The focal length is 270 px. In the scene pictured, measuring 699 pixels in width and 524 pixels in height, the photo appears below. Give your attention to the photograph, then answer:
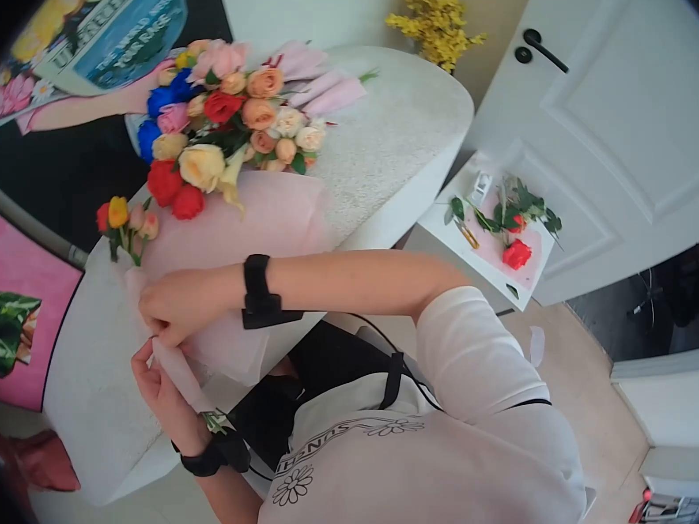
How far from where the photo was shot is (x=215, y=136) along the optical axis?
28.0cm

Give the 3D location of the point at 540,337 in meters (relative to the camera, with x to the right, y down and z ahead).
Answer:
(0.993, 0.393, 1.120)

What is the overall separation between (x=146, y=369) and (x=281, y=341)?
352 millimetres

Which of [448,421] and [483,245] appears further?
[483,245]

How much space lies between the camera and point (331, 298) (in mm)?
249

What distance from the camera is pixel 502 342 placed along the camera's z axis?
192 mm

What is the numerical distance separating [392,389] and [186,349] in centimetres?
32.4

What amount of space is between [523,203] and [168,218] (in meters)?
0.920

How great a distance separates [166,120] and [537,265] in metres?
0.944

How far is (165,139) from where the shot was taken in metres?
0.303

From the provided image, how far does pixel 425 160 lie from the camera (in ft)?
1.307

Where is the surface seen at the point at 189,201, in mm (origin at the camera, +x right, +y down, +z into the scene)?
(-231, -87, 334)

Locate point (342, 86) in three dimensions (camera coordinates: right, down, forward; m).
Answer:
(-0.018, -0.333, 0.439)

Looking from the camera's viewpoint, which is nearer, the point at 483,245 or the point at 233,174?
the point at 233,174

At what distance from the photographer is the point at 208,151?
10.68 inches

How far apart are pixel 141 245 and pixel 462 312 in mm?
423

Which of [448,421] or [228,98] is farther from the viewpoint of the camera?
[228,98]

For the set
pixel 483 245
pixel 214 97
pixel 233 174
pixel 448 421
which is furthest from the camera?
pixel 483 245

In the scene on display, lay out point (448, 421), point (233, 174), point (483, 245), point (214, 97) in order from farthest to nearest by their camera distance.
point (483, 245) → point (233, 174) → point (214, 97) → point (448, 421)

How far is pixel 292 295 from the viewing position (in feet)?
0.809

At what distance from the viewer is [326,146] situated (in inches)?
16.07

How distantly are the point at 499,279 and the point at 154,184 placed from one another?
796 millimetres

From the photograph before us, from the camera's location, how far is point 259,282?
9.28 inches
